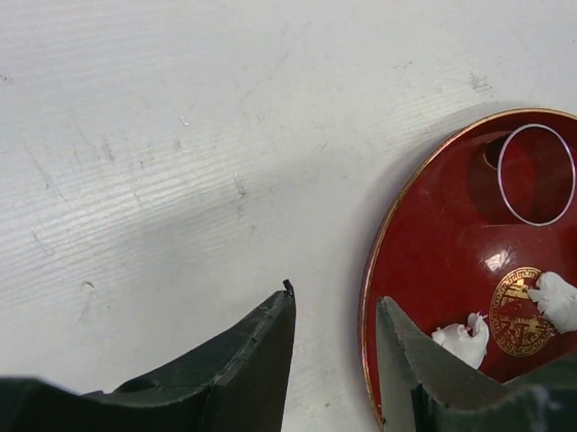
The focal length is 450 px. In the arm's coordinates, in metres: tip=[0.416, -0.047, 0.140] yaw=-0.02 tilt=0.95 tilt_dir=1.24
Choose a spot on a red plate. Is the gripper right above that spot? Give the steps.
Red plate: pixel (452, 263)
Where the gripper would land: (256, 279)
Error right in the picture ≈ 0.140 m
Error up in the picture ≈ 0.010 m
Picture right, in the arm's axes = (cos(yaw), sin(yaw)) = (cos(-0.02), sin(-0.02)) = (1.000, -0.020)
Picture up, in the arm's axes = (-sin(yaw), cos(yaw)) = (0.020, 1.000)
Move = error right * picture right + error up * picture up = 0.140 * (1.000, -0.020) + 0.010 * (0.020, 1.000) = (0.140, 0.007) m
Goal = tip + move = (0.416, -0.047) + (0.140, 0.007) = (0.556, -0.040) m
Length of the move = sqrt(0.140^2 + 0.007^2) = 0.140 m
Lined up (within 0.02 m)? 0.140 >= 0.02, so no
